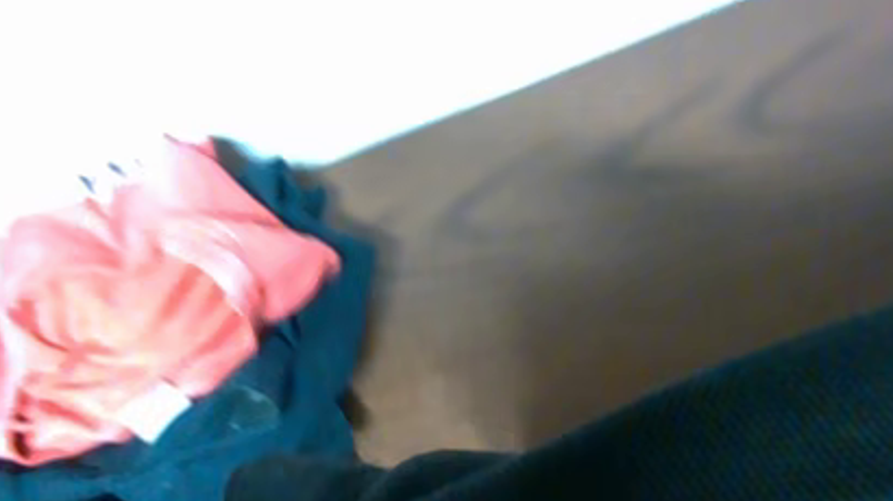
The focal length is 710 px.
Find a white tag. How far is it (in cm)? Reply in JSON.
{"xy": [151, 410], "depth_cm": 39.5}
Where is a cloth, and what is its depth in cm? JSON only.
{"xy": [107, 306], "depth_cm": 41.3}
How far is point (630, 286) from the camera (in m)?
0.443
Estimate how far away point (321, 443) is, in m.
0.415
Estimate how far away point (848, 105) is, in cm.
43.8
